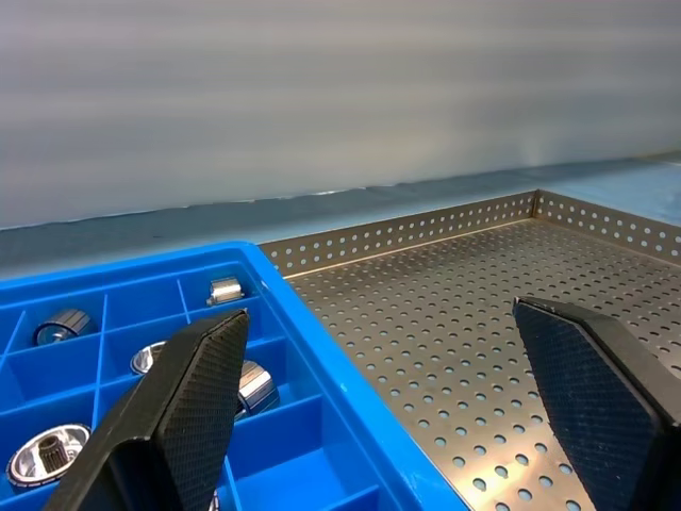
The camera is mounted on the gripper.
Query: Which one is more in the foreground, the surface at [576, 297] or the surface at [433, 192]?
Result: the surface at [576, 297]
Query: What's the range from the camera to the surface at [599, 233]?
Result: 49.5 cm
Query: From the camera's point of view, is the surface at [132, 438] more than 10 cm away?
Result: no
